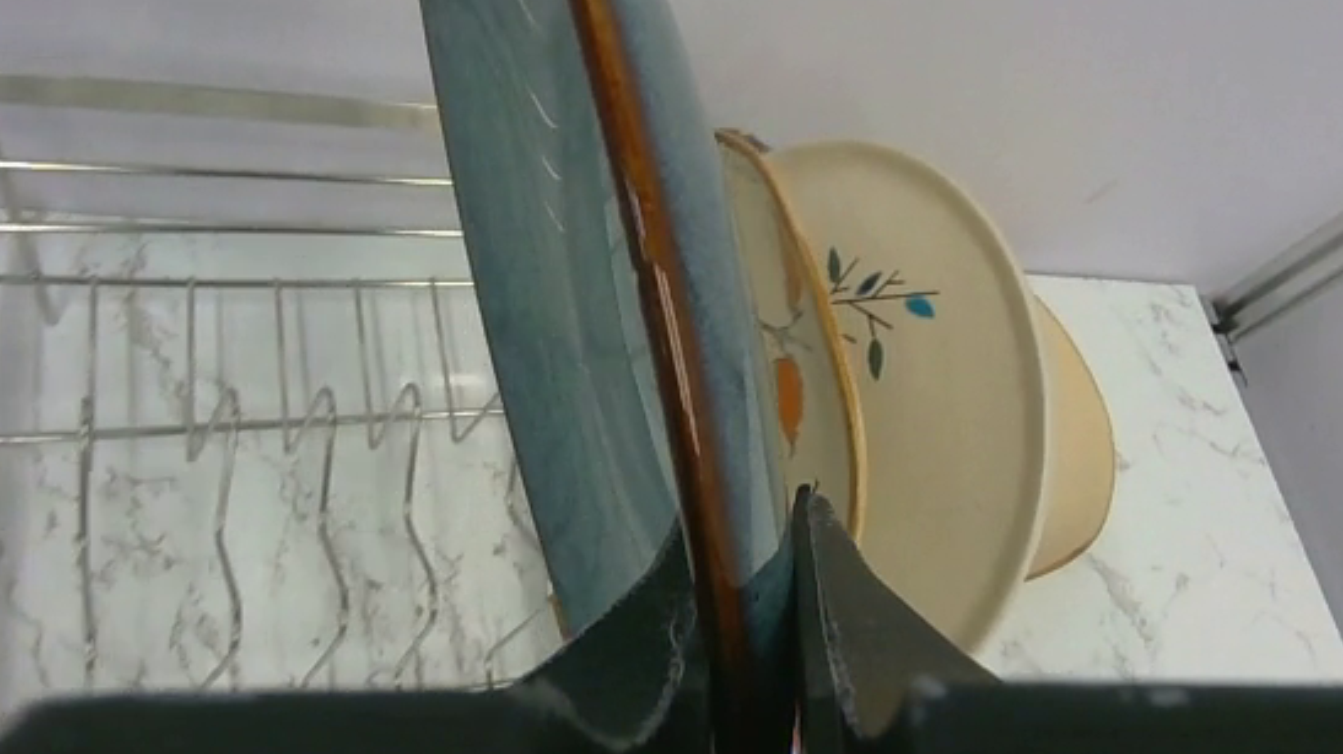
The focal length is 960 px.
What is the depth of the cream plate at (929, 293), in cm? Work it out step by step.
True size ~ 15.4 cm
Edge pixels: (880, 149), (994, 619)
Apparent size = sqrt((994 - 880)**2 + (619 - 149)**2) = 484 px
Distance = focal length * true size / apparent size = 960 * 15.4 / 484 = 30.5 cm
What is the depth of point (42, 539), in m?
0.329
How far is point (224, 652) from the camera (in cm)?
33.6
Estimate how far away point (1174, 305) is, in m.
0.648
